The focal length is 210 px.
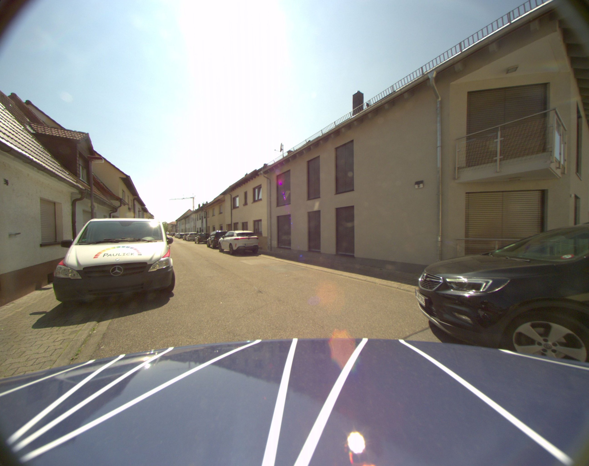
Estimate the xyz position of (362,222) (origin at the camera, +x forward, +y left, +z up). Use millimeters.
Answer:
(8563, -2769, 532)

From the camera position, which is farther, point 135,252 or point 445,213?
point 445,213

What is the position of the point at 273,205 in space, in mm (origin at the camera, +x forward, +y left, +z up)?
(15076, 1625, 2157)

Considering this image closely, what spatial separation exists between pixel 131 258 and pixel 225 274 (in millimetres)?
3611

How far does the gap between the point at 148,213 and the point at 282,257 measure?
40.3m

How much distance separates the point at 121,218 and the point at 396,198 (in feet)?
68.2

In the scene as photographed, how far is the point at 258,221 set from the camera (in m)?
17.7

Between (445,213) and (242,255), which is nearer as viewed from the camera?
(445,213)

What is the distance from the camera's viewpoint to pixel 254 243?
44.5 ft

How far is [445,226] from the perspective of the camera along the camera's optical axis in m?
6.04

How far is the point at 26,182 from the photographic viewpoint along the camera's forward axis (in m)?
5.22

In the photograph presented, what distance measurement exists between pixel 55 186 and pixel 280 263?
8.26 m

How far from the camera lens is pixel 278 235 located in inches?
585

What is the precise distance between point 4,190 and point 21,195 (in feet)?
2.13

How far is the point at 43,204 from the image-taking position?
237 inches

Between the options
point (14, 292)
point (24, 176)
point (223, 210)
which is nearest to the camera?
point (14, 292)

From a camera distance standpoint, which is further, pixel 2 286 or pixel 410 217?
pixel 410 217

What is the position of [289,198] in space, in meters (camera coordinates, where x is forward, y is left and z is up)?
(13.39, 0.39, 2.35)

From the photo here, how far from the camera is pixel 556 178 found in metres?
4.80

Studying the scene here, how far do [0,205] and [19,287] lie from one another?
1904mm

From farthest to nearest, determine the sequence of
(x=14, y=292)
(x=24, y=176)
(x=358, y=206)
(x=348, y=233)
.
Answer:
1. (x=348, y=233)
2. (x=358, y=206)
3. (x=24, y=176)
4. (x=14, y=292)

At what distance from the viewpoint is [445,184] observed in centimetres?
604

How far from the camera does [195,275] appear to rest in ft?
24.6
